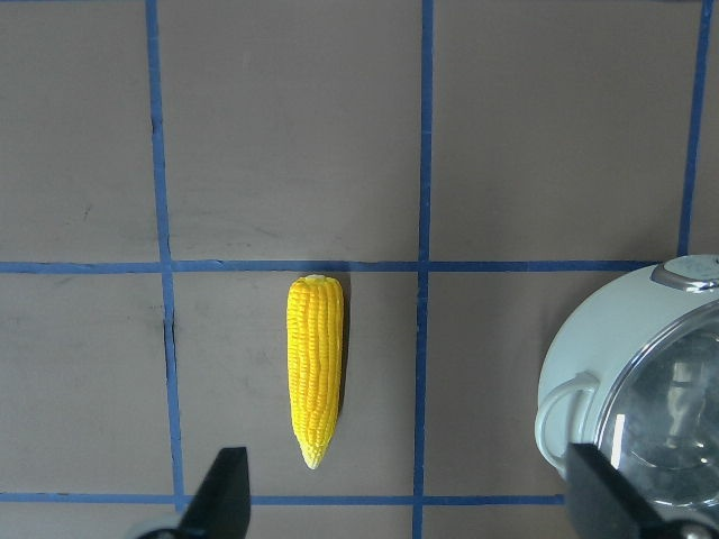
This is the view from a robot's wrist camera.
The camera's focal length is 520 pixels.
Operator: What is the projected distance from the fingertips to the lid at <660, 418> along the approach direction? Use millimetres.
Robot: approximately 280 millimetres
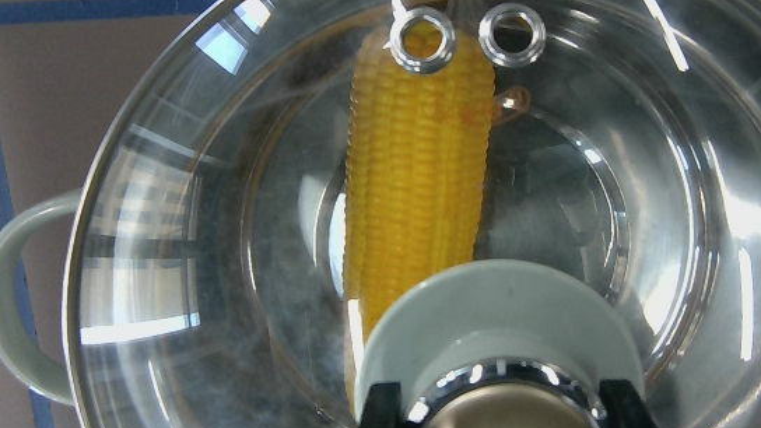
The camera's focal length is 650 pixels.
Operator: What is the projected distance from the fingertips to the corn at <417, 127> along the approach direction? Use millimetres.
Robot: approximately 63 millimetres
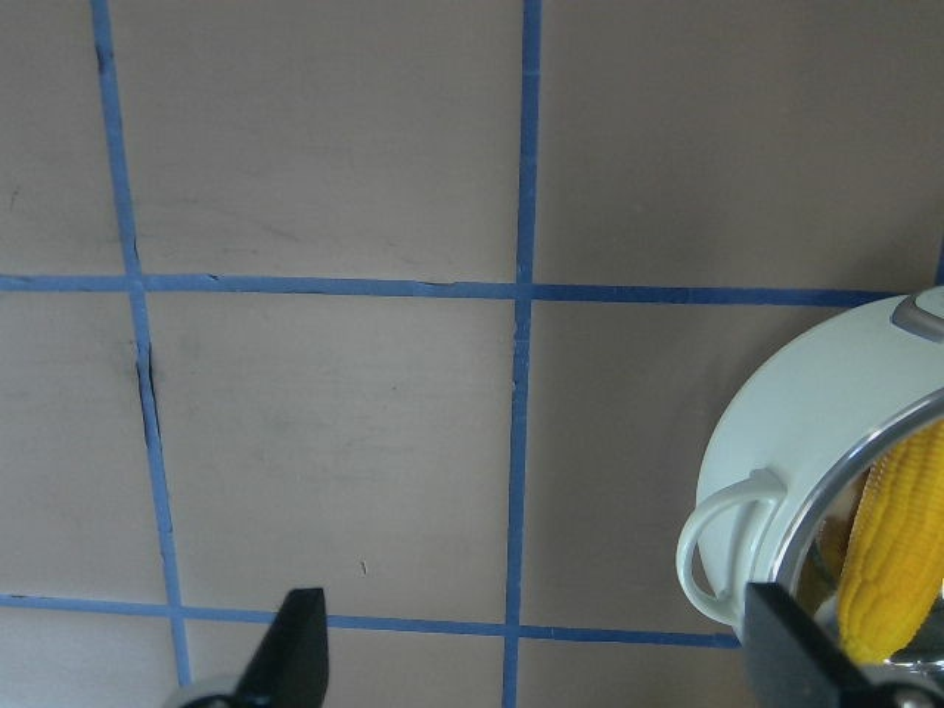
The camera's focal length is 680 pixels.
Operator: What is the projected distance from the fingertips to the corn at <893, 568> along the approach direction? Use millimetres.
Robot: approximately 174 millimetres
